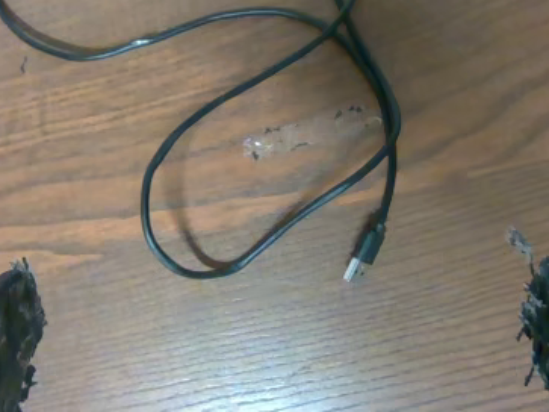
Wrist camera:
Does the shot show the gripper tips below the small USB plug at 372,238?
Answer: Yes.
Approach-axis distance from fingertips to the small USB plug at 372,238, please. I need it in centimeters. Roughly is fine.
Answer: The small USB plug at 372,238: 15 centimeters.
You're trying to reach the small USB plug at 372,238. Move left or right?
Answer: Hmm, right.
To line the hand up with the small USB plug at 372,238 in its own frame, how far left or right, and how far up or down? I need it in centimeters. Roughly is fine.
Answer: Shift 5 centimeters to the right and 9 centimeters down.
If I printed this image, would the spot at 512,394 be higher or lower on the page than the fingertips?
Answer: In the image, the spot at 512,394 appears lower than the fingertips.
